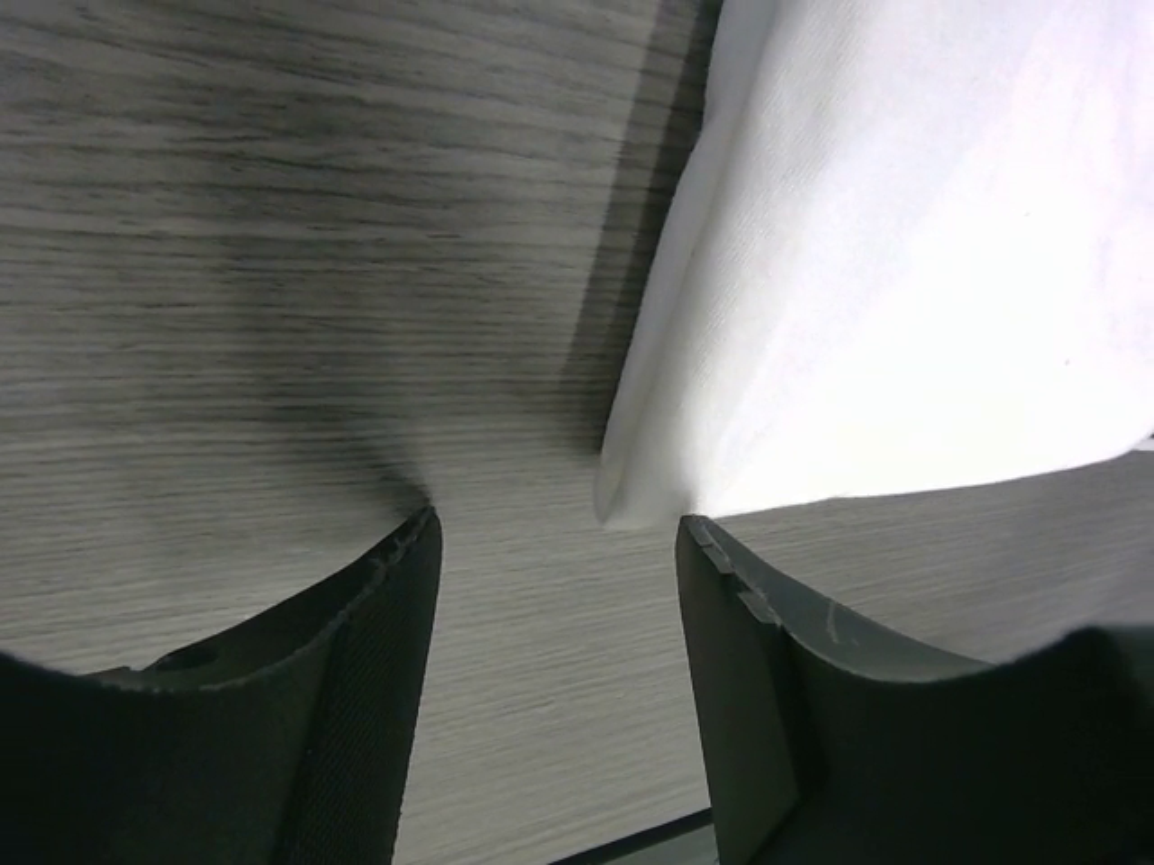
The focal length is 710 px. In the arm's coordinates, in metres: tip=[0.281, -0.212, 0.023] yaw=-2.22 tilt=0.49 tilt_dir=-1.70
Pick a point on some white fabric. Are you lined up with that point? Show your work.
White fabric: at (898, 296)
Going straight down, the gripper lands at: (541, 489)
Offset right in the picture ≈ 0.073 m
Offset up in the picture ≈ 0.041 m
Picture right, in the arm's axes = (cos(yaw), sin(yaw)) = (cos(-2.22), sin(-2.22)) = (-0.605, -0.797)
Picture up, in the arm's axes = (-sin(yaw), cos(yaw)) = (0.797, -0.605)
Move = offset right × picture right + offset up × picture up = 0.073 × (-0.605, -0.797) + 0.041 × (0.797, -0.605) = (-0.011, -0.083) m
Goal = tip + move = (0.281, -0.212) + (-0.011, -0.083) = (0.270, -0.295) m
Length of the move = √((-0.011)² + (-0.083)²) = 0.084 m
Lined up (within 0.02 m)? 0.084 ≥ 0.02, so no
